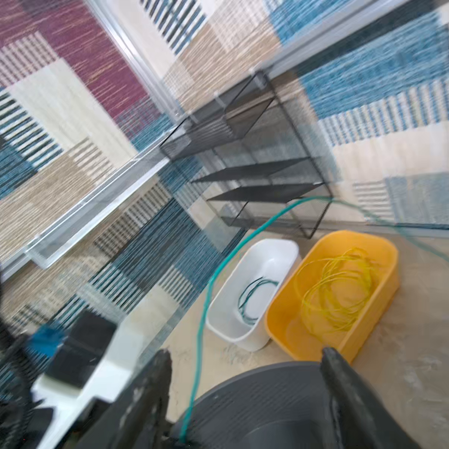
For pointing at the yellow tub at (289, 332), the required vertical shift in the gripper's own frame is down.
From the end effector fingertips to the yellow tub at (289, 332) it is 43.5 cm.
